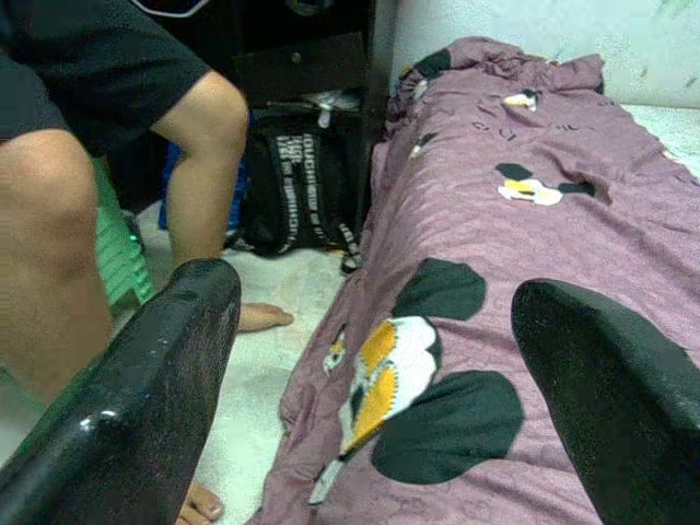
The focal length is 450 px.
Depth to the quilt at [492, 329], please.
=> Roughly 34.1 centimetres
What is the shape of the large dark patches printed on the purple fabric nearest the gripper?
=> The large dark patches are rounded, roughly oval shapes.
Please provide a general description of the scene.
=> The photo shows an indoor room in which a purple fabric with a cartoon pattern is spread over a raised surface on the right. On the left, a person in dark shorts is seated with bare legs and feet visible, and a black bag with white lettering rests on the floor in the background. Two black gripper fingers extend into the foreground.
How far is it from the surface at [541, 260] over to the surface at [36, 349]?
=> Roughly 54.9 centimetres
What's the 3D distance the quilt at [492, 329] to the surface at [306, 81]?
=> Roughly 80.8 centimetres
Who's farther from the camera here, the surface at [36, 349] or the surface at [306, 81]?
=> The surface at [306, 81]
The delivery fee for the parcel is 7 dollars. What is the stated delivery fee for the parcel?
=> The stated delivery fee is 7 dollars.
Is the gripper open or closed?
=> The gripper is open.
